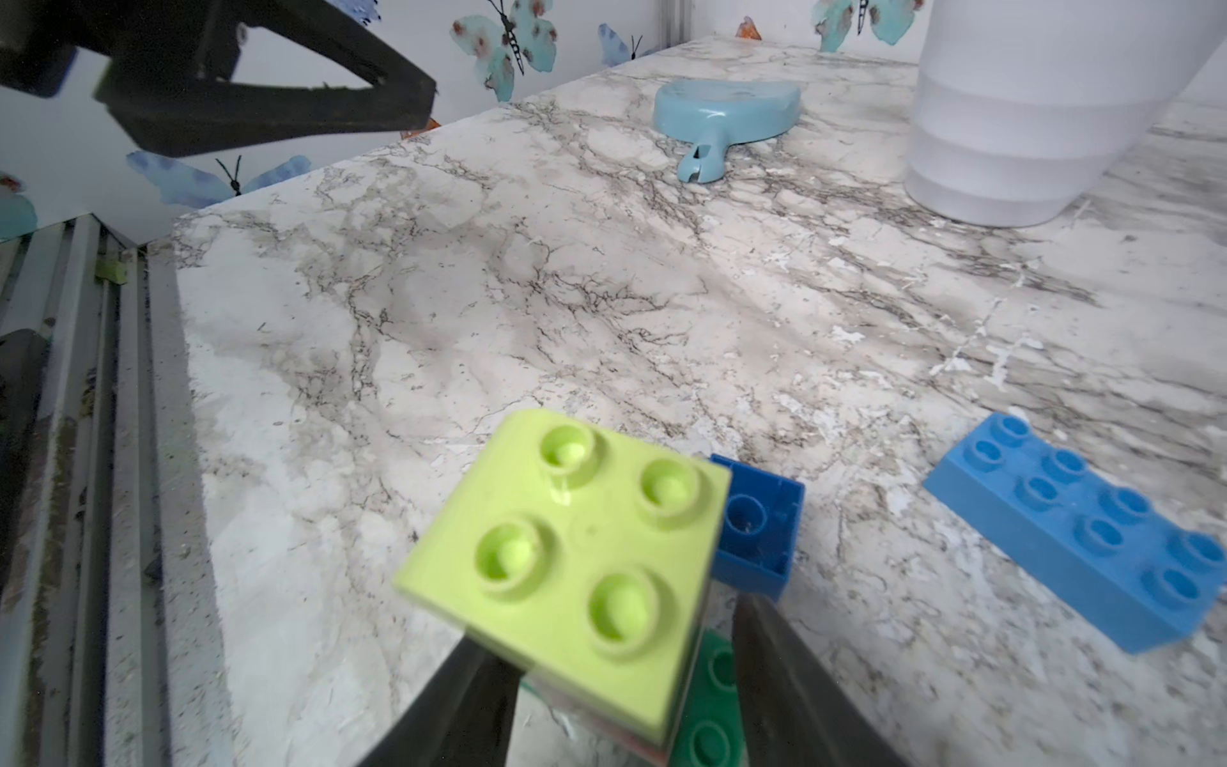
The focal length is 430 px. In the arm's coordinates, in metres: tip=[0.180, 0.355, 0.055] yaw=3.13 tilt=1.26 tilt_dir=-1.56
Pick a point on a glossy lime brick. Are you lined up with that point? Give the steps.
Glossy lime brick: at (560, 557)
Spot straight below the gripper: (619, 626)
Gap right in the picture ≈ -0.005 m
Gap up in the picture ≈ -0.007 m, ignoring height (the point only appears above the landing spot because of the viewpoint)
Picture right, in the arm's axes = (cos(yaw), sin(yaw)) = (cos(3.13), sin(3.13)) = (-1.000, 0.012)
Picture up, in the arm's axes = (-sin(yaw), cos(yaw)) = (-0.012, -1.000)
Move = gap right × picture right + gap up × picture up = -0.005 × (-1.000, 0.012) + (-0.007) × (-0.012, -1.000) = (0.005, 0.007) m
Target = tip + move = (0.180, 0.355) + (0.005, 0.007) = (0.185, 0.362) m
Length of the move = √(0.005² + 0.007²) = 0.009 m
Lined up (within 0.02 m)? 0.009 < 0.02, so yes
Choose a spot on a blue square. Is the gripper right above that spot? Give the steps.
Blue square: at (751, 563)
Spot straight below the gripper: (619, 626)
Gap right in the picture ≈ 0.039 m
Gap up in the picture ≈ 0.025 m
Picture right, in the arm's axes = (cos(yaw), sin(yaw)) = (cos(3.13), sin(3.13)) = (-1.000, 0.012)
Picture up, in the arm's axes = (-sin(yaw), cos(yaw)) = (-0.012, -1.000)
Move = gap right × picture right + gap up × picture up = 0.039 × (-1.000, 0.012) + 0.025 × (-0.012, -1.000) = (-0.039, -0.025) m
Target = tip + move = (0.180, 0.355) + (-0.039, -0.025) = (0.141, 0.330) m
Length of the move = √((-0.039)² + (-0.025)²) = 0.046 m
Lined up (within 0.02 m)? 0.046 ≥ 0.02, so no
